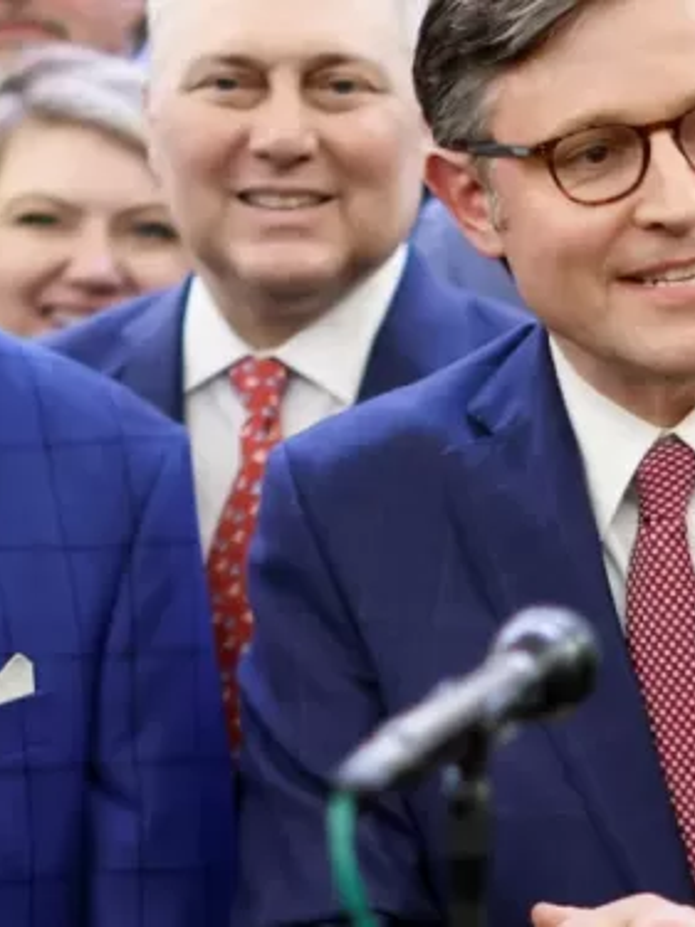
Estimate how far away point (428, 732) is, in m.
5.125
